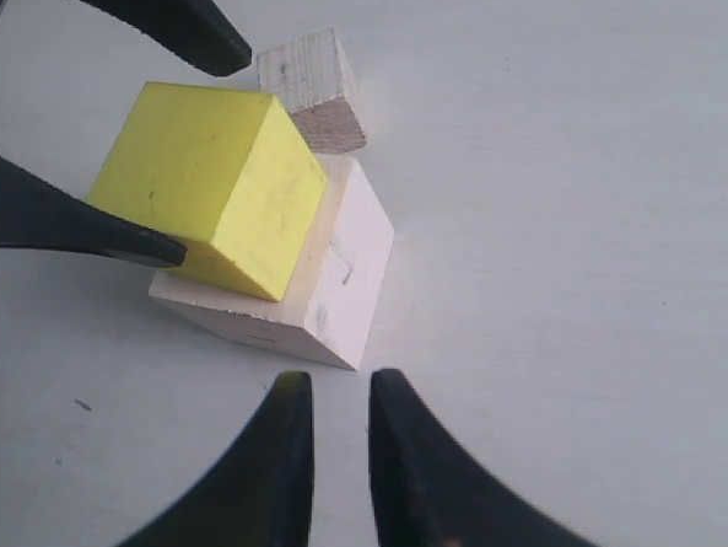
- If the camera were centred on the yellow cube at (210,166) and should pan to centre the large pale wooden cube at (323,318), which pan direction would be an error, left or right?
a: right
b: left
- b: left
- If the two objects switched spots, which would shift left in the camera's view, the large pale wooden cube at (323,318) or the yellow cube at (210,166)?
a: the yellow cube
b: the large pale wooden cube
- b: the large pale wooden cube
